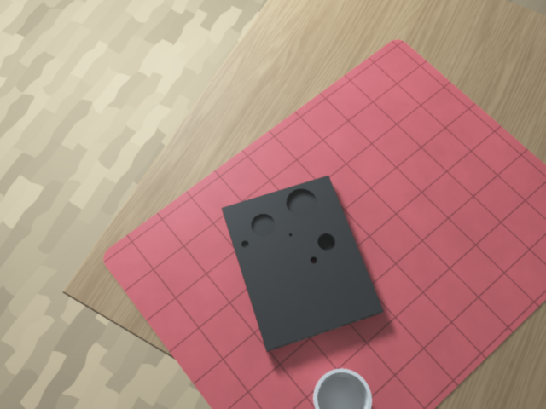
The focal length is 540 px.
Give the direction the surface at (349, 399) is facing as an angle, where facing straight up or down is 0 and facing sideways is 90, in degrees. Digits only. 0
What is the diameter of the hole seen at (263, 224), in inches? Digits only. 1.3
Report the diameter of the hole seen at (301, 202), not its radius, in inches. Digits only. 1.6
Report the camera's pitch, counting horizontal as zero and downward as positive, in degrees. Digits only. 68
